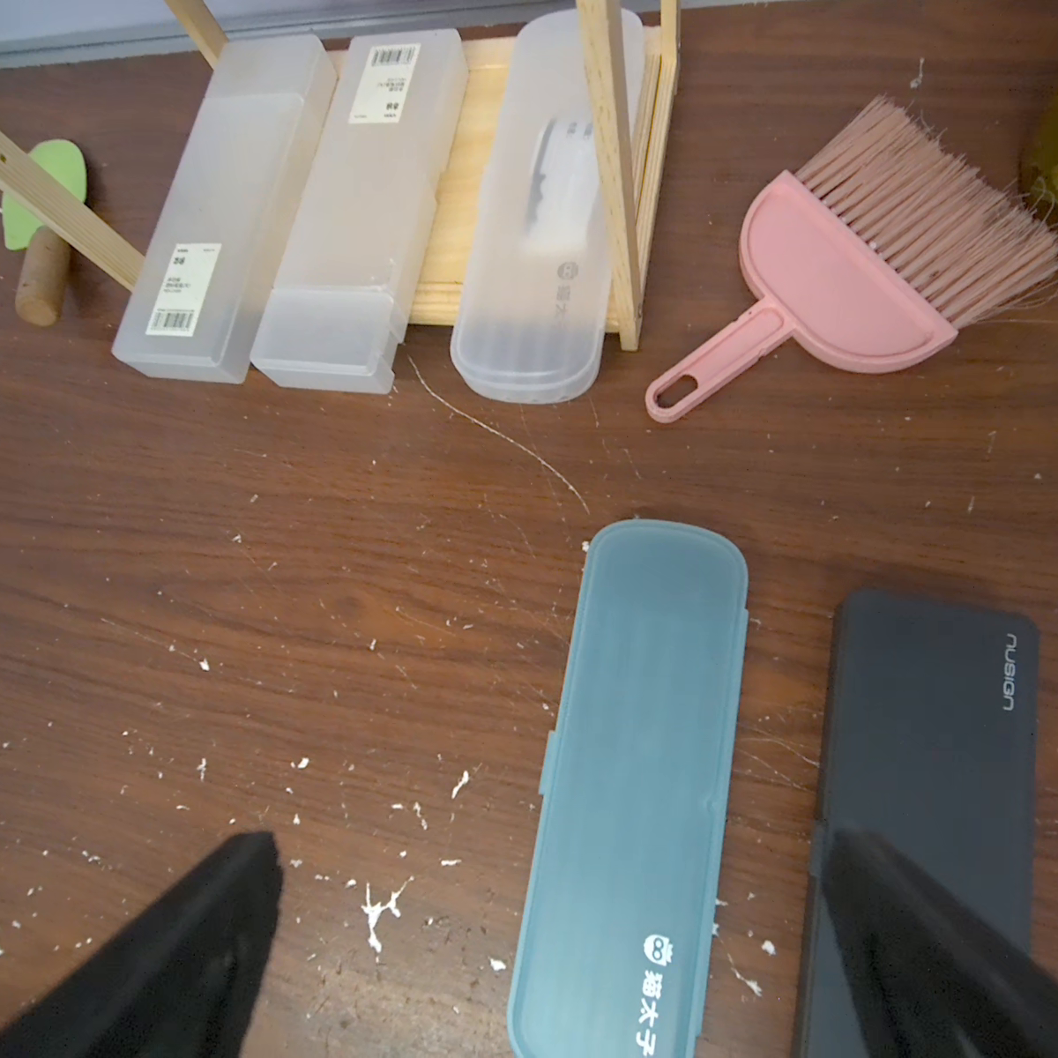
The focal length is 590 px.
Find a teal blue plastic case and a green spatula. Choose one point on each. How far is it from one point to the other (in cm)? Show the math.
Teal blue plastic case: at (616, 927), depth ≈ 24.0 cm
Green spatula: at (40, 292), depth ≈ 41.1 cm
Difference in the image plane ≈ 48.1 cm
Depth difference = 41.1 - 24.0 = 17.1 cm
Distance = √(difference in the image plane² + depth difference²) = √(48.1² + 17.1²) = 51.0 cm
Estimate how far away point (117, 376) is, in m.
0.410
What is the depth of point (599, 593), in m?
0.279
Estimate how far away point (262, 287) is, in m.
0.348
